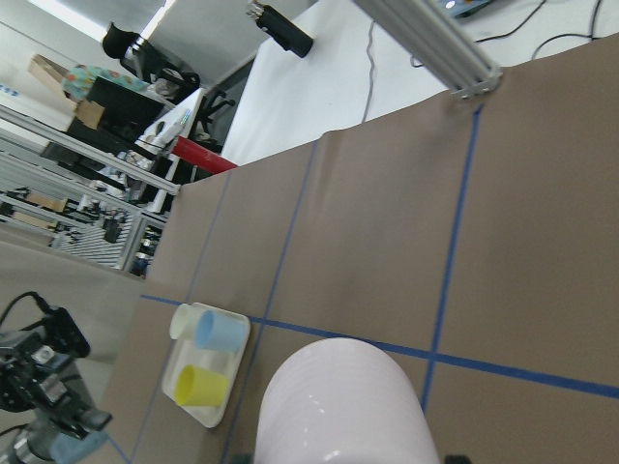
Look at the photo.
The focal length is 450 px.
Query: What distance is the spot at [577, 129] from the camera at? A rough figure will do. Tell me briefly.
Result: That's 510 millimeters.
Query: What distance is the spot at [402, 18] from the camera at? A rough figure will do. Tell me briefly.
Result: That's 541 millimeters.
Query: What distance is the spot at [349, 25] from the camera at? A rough figure will do. Tell me briefly.
Result: That's 1270 millimeters.
